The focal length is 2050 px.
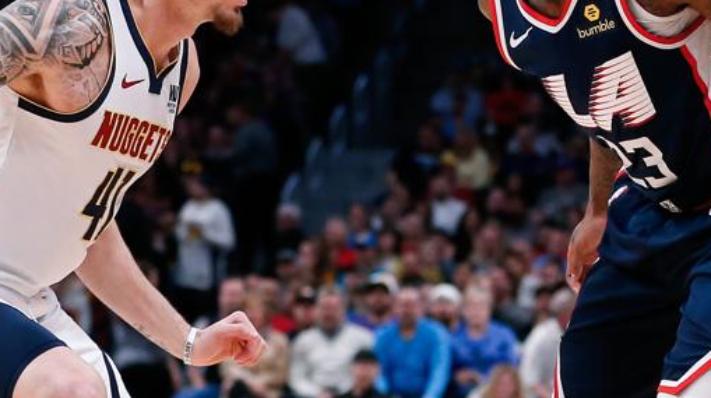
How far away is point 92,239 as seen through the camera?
4.80 metres

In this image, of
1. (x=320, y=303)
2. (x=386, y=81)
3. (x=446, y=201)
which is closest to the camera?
(x=320, y=303)

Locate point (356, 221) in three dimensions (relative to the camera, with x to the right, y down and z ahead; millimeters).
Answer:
(12, 191, 17440)

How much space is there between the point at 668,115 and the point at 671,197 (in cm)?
23

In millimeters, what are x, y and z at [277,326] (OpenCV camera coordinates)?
(-576, 937, 15060)

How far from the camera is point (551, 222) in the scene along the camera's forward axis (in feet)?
54.0

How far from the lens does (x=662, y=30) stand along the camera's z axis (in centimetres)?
468

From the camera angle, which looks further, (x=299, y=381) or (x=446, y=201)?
(x=446, y=201)

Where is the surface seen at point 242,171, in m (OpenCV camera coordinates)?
(-1.03, -0.25, 18.59)

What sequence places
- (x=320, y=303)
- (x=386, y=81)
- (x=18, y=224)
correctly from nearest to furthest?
1. (x=18, y=224)
2. (x=320, y=303)
3. (x=386, y=81)

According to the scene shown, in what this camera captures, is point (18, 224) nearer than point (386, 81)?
Yes

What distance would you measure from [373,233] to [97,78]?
12.8 m

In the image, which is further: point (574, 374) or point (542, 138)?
point (542, 138)

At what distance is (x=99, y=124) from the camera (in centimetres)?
455

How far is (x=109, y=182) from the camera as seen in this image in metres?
4.65

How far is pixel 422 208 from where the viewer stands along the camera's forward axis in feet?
56.8

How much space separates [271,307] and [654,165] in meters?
10.5

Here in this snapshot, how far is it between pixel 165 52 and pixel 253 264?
13.7 meters

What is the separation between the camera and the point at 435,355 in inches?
557

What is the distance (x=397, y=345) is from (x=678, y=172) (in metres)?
9.54

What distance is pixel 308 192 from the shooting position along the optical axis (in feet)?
65.0

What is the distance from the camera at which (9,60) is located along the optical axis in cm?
429

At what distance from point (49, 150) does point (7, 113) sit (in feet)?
0.41
